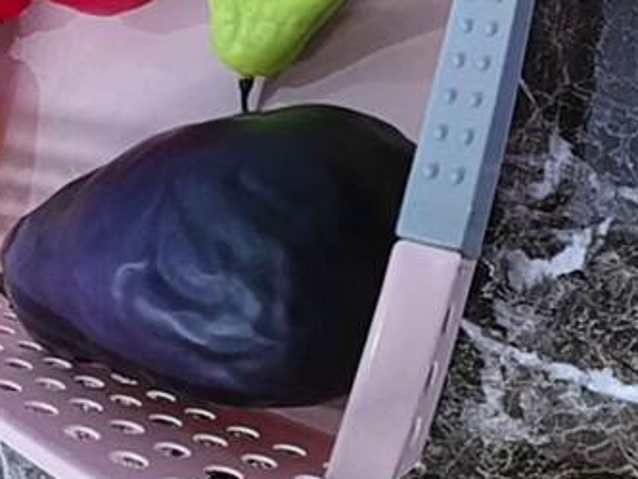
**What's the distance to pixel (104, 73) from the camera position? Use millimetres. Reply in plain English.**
249 mm.

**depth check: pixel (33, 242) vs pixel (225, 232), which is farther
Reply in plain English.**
Pixel (33, 242), it's more distant.

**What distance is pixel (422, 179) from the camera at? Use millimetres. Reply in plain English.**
Estimated at 102 mm.

